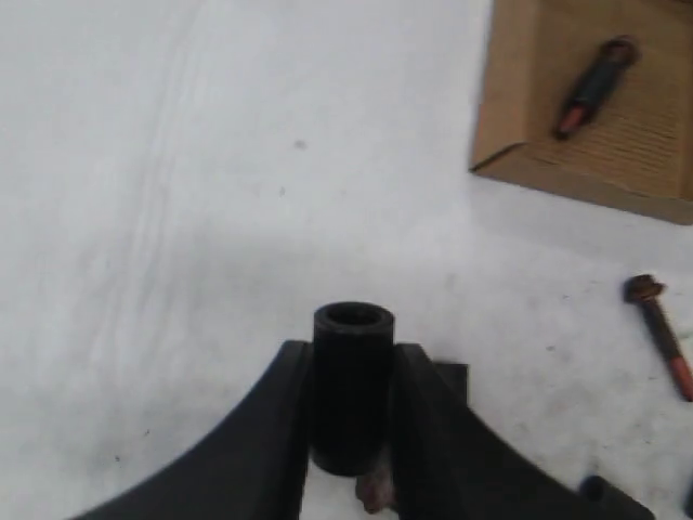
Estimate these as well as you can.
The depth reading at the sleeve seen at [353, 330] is 10.3 cm.
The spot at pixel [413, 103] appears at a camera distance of 27.5 cm.
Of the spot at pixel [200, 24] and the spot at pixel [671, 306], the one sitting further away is the spot at pixel [671, 306].
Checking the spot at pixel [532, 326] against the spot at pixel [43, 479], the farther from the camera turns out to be the spot at pixel [532, 326].
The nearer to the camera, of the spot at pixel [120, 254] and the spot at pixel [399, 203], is the spot at pixel [120, 254].
